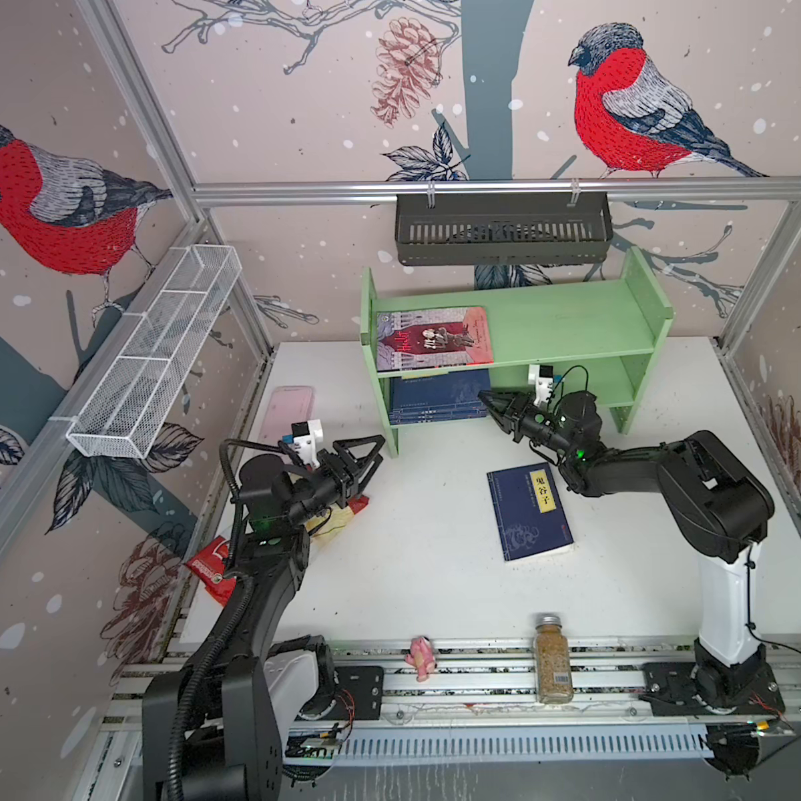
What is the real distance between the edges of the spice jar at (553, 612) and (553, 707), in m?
0.129
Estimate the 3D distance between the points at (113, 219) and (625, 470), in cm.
88.3
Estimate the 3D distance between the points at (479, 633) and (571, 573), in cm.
19.2
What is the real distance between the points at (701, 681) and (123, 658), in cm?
88.0
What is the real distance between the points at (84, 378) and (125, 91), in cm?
47.7
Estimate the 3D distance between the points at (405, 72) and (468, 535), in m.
0.818
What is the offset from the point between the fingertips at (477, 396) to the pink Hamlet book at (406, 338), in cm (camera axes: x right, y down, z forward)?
-12.4, -10.1, -5.5
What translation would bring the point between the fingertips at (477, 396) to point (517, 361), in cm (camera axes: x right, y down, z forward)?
6.7, -6.1, -7.9
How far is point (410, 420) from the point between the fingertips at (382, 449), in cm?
12.8
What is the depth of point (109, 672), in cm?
74.8
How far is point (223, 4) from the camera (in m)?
0.739
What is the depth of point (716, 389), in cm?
114.7
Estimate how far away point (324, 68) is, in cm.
81.4
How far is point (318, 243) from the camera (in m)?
1.056
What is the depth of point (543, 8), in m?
0.763
